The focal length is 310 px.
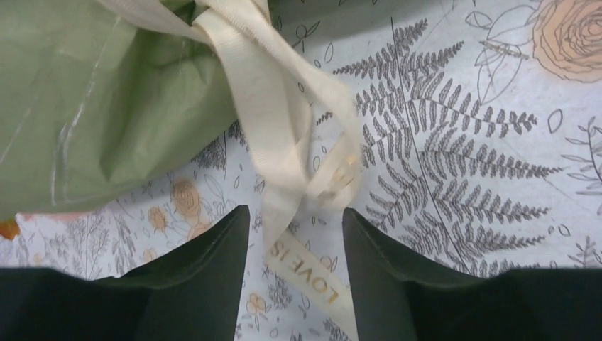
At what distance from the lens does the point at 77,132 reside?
12.5cm

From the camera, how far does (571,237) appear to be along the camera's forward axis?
0.13 m

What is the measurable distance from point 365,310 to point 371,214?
0.07 m

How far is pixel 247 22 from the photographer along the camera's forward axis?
0.369 feet

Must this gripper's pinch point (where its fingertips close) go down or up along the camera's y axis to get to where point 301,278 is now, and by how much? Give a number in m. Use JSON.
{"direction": "down", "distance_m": 0.046}

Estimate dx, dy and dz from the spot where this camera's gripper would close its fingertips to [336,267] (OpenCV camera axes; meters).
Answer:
(0.022, 0.036, 0.029)

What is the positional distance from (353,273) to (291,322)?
0.10 meters

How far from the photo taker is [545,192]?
128 millimetres

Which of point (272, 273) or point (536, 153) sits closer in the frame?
point (536, 153)

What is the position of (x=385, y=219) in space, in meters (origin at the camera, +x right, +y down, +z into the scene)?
(0.044, 0.024, 0.161)

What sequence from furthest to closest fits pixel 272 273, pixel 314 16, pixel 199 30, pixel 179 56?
1. pixel 272 273
2. pixel 314 16
3. pixel 179 56
4. pixel 199 30

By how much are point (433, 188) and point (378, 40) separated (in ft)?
0.25

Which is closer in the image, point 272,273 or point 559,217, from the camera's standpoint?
point 559,217

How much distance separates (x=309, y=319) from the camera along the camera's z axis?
192 mm

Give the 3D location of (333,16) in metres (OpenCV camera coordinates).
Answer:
(0.016, -0.082, 0.158)

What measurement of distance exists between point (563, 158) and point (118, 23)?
0.18 m

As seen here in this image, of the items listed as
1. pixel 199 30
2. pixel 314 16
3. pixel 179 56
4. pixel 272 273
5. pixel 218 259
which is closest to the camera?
pixel 218 259

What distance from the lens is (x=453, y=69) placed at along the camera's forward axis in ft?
0.45

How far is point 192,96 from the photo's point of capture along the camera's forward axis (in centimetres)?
14.5

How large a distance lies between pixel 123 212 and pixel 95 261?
0.250 feet

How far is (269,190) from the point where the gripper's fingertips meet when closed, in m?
0.03

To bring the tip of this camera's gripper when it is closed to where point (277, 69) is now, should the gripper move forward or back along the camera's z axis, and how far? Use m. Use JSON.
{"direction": "back", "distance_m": 0.019}

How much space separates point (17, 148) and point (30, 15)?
0.05 m

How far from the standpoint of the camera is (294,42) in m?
0.17

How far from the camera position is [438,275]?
0.07 metres

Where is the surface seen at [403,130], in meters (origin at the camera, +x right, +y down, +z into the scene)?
(0.050, -0.021, 0.150)
